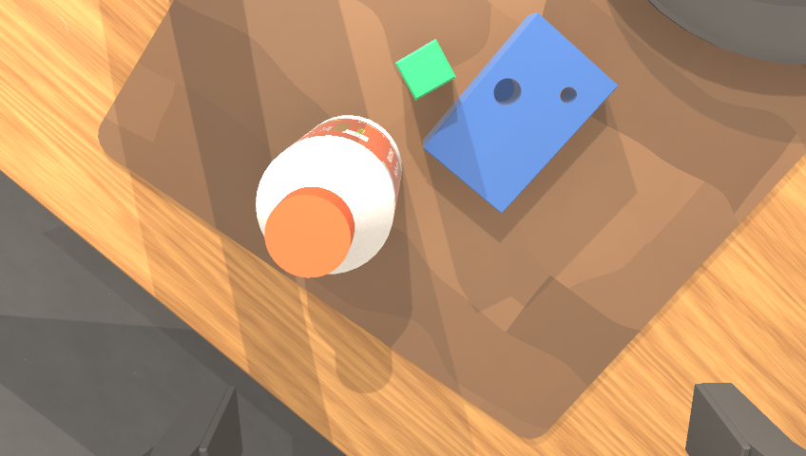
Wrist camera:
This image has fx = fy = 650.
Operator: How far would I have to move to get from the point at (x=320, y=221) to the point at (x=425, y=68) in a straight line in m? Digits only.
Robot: 0.09
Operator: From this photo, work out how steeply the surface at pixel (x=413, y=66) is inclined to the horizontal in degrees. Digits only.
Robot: 0
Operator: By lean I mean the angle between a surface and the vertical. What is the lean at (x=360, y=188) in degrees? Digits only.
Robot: 30
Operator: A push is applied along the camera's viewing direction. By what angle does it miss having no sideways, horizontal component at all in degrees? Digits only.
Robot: 16
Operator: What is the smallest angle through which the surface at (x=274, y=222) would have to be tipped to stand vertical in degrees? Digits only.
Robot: 90
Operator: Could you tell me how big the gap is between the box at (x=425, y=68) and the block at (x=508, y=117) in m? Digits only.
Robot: 0.01
